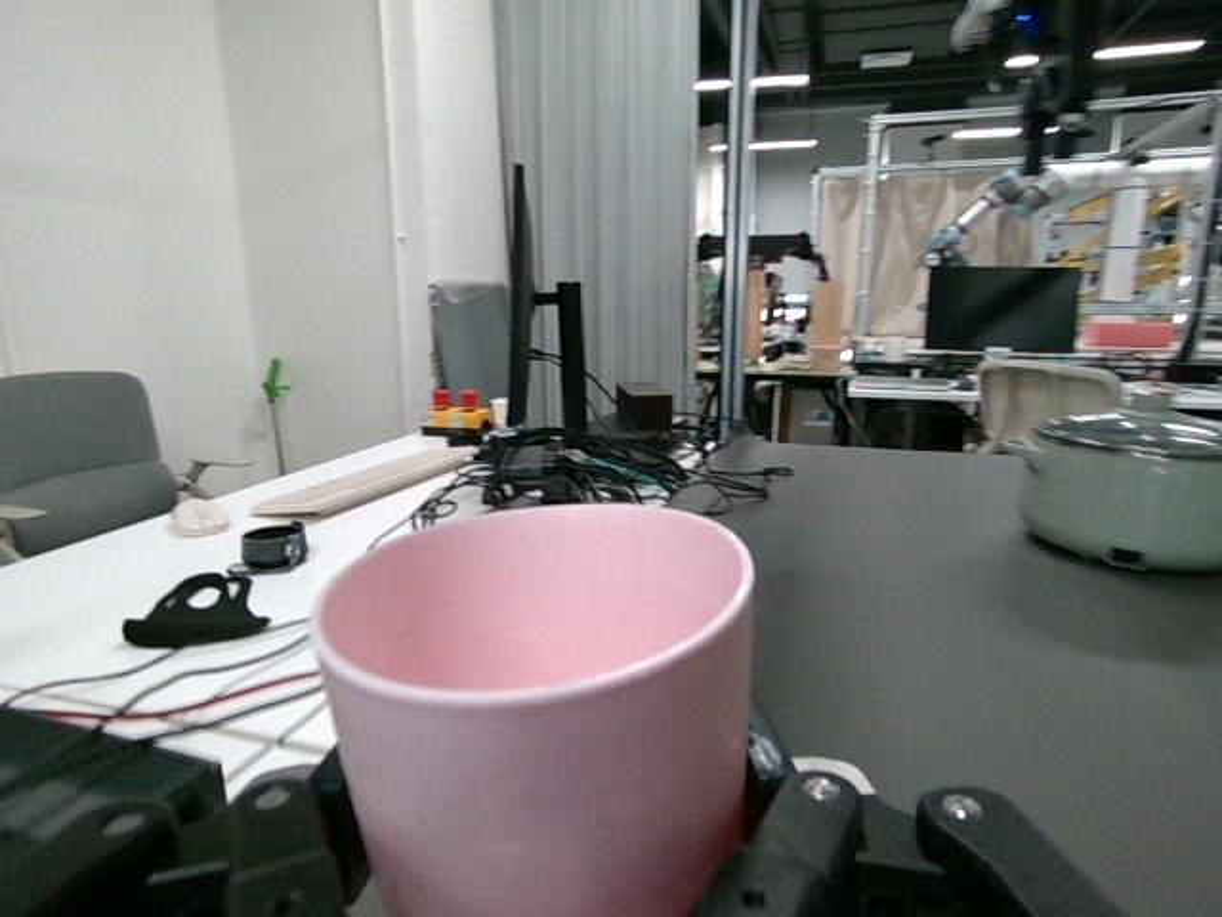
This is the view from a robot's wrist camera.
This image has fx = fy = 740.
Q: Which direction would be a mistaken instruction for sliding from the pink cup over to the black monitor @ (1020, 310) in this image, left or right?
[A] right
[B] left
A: B
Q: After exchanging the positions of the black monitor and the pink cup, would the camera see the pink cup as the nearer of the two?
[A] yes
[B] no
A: B
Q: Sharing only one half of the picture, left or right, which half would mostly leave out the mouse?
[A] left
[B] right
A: B
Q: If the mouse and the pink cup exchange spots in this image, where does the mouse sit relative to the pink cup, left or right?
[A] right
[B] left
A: A
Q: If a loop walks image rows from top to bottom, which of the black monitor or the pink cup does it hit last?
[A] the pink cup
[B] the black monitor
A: A
